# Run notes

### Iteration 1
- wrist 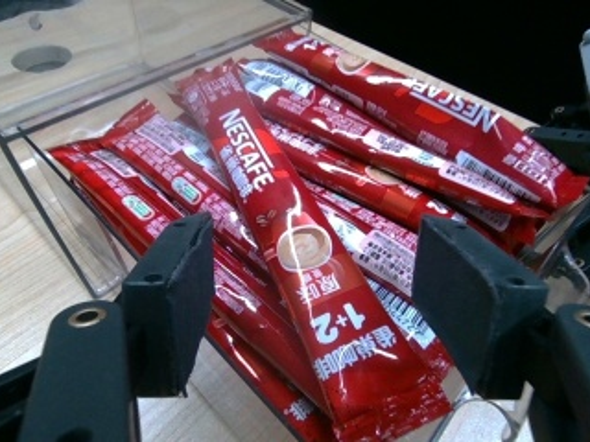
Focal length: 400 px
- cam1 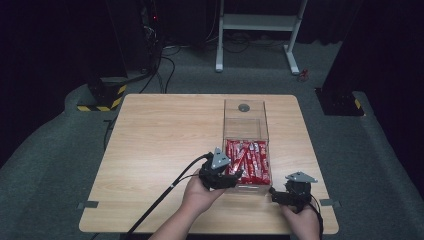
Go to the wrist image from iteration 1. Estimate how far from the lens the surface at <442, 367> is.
I'd estimate 4.3 in.

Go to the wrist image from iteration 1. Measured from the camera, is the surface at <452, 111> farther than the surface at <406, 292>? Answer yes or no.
Yes.


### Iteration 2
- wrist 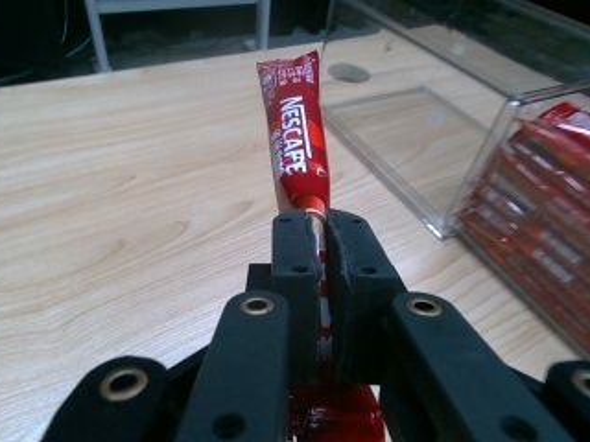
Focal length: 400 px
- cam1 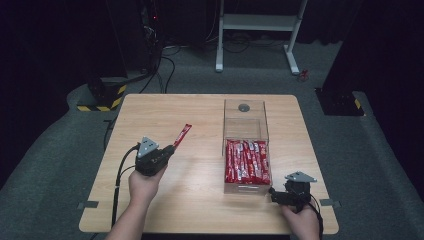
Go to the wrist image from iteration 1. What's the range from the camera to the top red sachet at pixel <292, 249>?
Looks like 4.4 in.

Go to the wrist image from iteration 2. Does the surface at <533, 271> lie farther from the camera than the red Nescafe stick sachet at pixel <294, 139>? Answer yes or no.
Yes.

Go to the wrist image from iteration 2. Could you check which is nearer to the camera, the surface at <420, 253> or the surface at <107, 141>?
The surface at <420, 253>, it seems.

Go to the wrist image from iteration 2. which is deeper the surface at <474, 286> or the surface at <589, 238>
The more distant is the surface at <474, 286>.

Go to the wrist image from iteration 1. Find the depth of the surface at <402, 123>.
Approximately 6.4 in.

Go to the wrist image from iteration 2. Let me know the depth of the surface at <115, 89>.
It's about 14.9 in away.

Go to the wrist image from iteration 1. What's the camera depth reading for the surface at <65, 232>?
The camera is 6.6 in from the surface at <65, 232>.

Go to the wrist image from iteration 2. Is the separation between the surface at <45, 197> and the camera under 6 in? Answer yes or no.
No.

